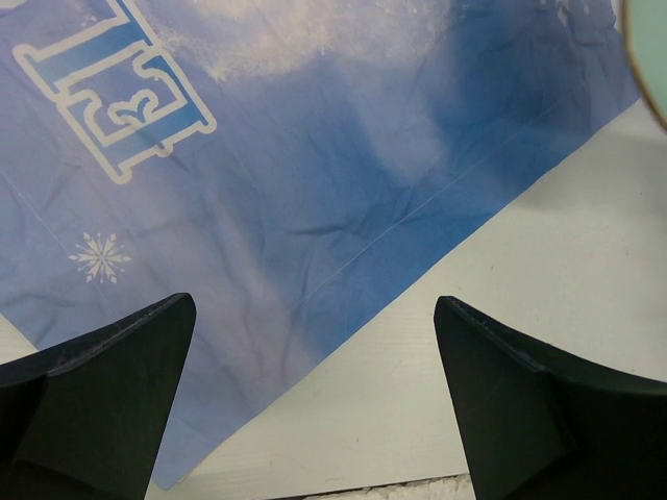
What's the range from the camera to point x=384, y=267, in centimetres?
33.0 centimetres.
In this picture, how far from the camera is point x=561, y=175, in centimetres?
39.3 centimetres.
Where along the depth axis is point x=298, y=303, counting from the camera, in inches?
12.1 inches.
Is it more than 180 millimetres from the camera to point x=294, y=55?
Yes.
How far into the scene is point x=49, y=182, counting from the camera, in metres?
0.248 metres.
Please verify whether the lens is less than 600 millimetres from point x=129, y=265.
Yes.
